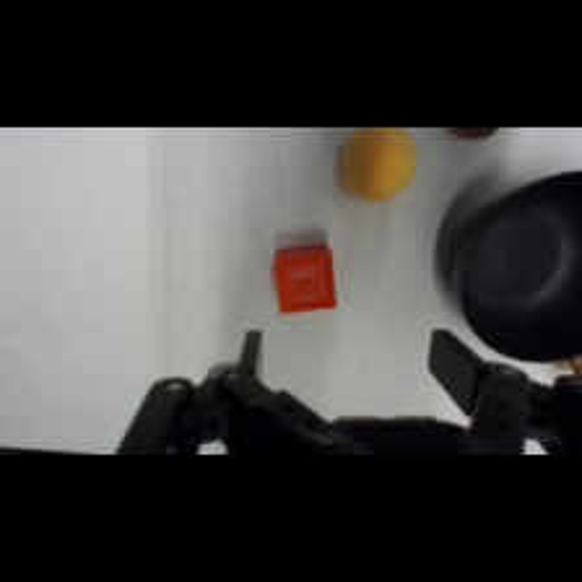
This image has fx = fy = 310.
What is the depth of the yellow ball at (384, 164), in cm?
26.5
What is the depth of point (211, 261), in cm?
34.6
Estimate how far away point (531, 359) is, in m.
0.307
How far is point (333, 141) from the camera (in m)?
0.308
